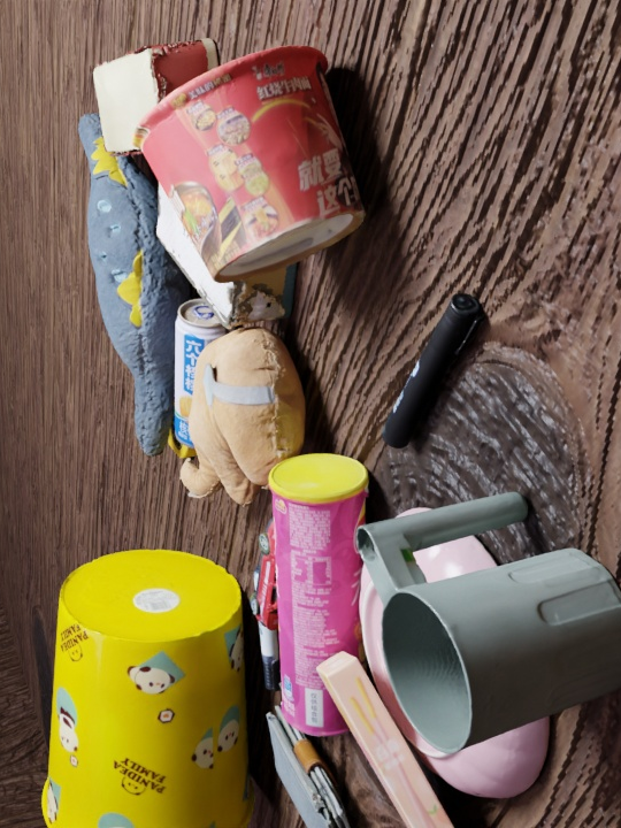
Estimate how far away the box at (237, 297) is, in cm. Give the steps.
Edges: (156, 228), (293, 308)
Physical size ~ 12.9 cm
Size in the image = sqrt((293 - 156)**2 + (308 - 228)**2) = 159 px
Focal length ~ 1060 px
Distance = focal length * physical size / size in the image = 1060 * 12.9 / 159 = 86.0 cm
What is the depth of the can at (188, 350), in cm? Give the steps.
Edges: (193, 298), (190, 449)
Physical size ~ 13.8 cm
Size in the image = sqrt((193 - 190)**2 + (449 - 298)**2) = 151 px
Distance = focal length * physical size / size in the image = 1060 * 13.8 / 151 = 96.9 cm
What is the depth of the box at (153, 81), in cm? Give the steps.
Edges: (95, 94), (219, 62)
Physical size ~ 11.3 cm
Size in the image = sqrt((219 - 95)**2 + (94 - 62)**2) = 128 px
Distance = focal length * physical size / size in the image = 1060 * 11.3 / 128 = 93.6 cm
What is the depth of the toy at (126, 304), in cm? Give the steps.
Edges: (82, 116), (165, 445)
Physical size ~ 33.3 cm
Size in the image = sqrt((165 - 82)**2 + (445 - 116)**2) = 339 px
Distance = focal length * physical size / size in the image = 1060 * 33.3 / 339 = 104.1 cm
